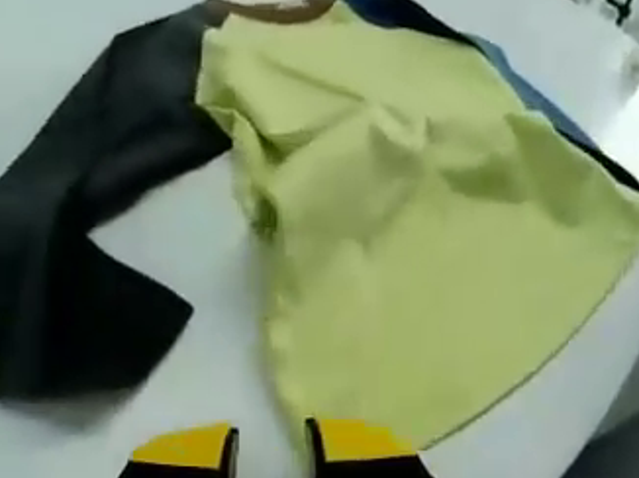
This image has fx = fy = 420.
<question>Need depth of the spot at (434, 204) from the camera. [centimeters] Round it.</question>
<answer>It's about 24 centimeters away.</answer>
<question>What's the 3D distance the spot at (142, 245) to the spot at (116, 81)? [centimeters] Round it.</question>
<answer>About 13 centimeters apart.</answer>
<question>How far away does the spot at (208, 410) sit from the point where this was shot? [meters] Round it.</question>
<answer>The camera is 0.14 meters from the spot at (208, 410).</answer>
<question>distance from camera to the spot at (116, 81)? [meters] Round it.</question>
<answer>Estimated at 0.23 meters.</answer>
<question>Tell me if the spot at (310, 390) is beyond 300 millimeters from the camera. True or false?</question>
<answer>False</answer>
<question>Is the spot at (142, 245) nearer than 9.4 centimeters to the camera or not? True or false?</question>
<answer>False</answer>
